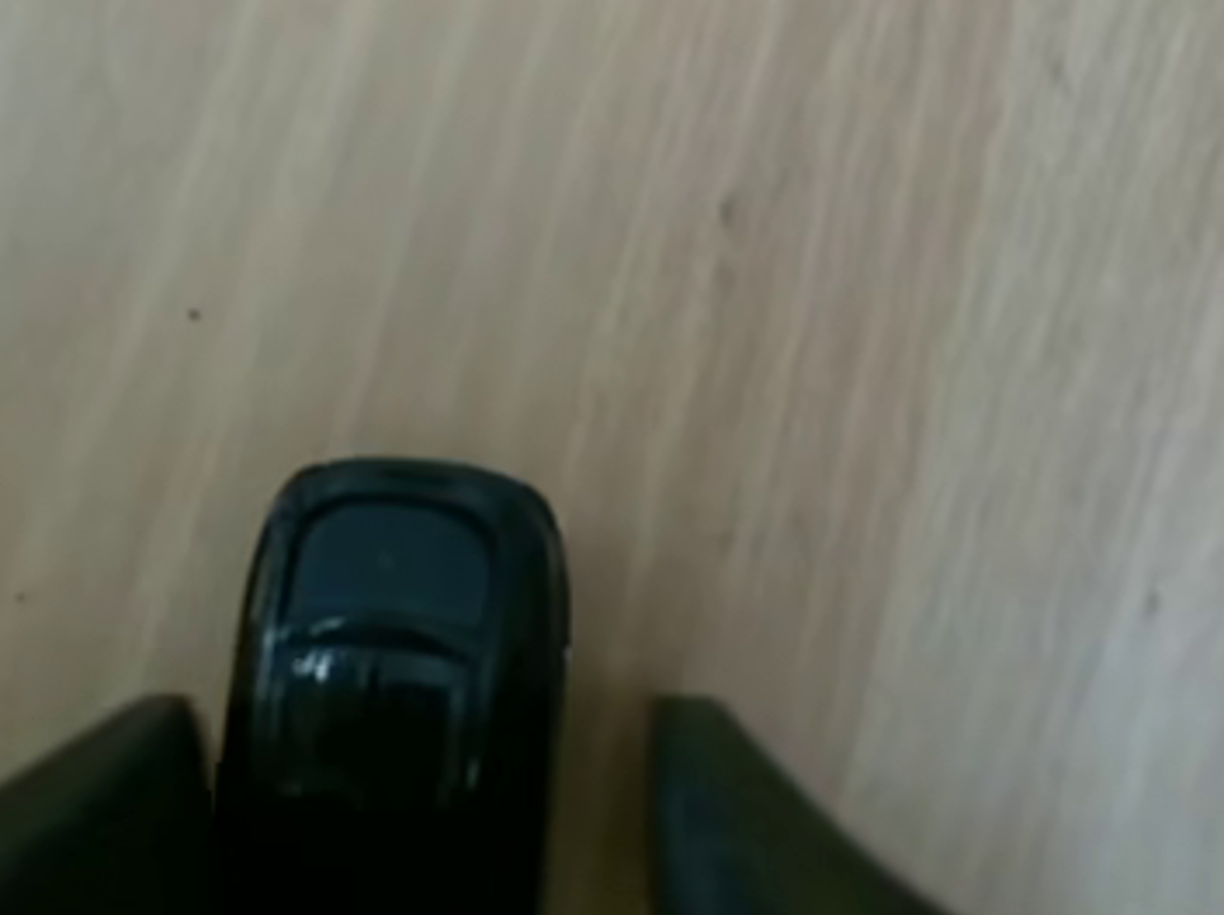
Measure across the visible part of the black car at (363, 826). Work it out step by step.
True span ≈ 2.6 cm
Opposite edges: (217, 811), (541, 845)
Apparent span = sqrt((541 - 217)^2 + (845 - 811)^2) = 326 px
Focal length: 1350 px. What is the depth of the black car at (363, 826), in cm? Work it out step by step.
Distance = focal length * true span / apparent span = 1350 * 2.6 / 326 = 10.8 cm
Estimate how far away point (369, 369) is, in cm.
13.2
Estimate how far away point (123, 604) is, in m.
0.13
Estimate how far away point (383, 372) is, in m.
0.13
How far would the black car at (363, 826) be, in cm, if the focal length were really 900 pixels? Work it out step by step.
Distance = focal length * true span / apparent span = 900 * 2.6 / 326 = 7.2 cm
